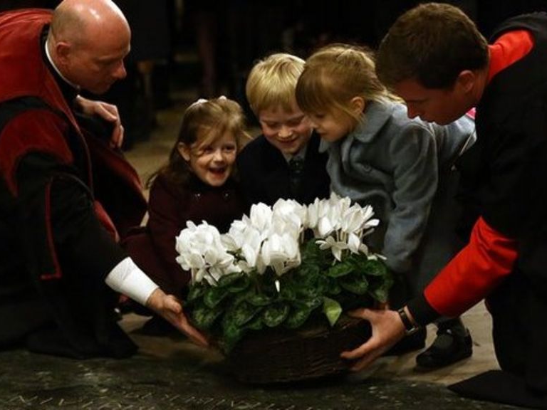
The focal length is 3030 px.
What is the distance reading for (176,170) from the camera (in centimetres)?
939

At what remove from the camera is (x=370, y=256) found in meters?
8.27

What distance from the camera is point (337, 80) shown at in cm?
842

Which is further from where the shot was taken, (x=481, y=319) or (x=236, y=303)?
(x=481, y=319)

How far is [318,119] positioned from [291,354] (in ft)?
2.63

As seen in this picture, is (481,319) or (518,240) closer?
(518,240)

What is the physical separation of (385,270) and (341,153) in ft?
1.80

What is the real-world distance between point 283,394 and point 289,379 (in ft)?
0.33

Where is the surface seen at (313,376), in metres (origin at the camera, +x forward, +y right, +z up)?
(8.10, 0.11, -0.46)

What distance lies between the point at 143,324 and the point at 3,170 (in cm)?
116

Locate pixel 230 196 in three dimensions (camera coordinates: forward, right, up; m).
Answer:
(9.37, -0.13, 0.03)

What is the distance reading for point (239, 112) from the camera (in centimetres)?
927

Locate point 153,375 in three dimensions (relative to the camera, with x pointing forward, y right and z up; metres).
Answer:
(8.69, -0.34, -0.49)

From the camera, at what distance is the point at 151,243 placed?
9.52 m

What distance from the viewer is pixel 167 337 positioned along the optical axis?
964cm

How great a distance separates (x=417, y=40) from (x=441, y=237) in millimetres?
1283

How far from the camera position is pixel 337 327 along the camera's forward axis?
7997 mm

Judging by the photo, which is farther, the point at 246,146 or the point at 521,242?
the point at 246,146

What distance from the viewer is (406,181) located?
846cm

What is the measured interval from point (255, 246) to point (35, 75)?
1382 mm

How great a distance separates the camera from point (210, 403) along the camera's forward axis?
8.15m
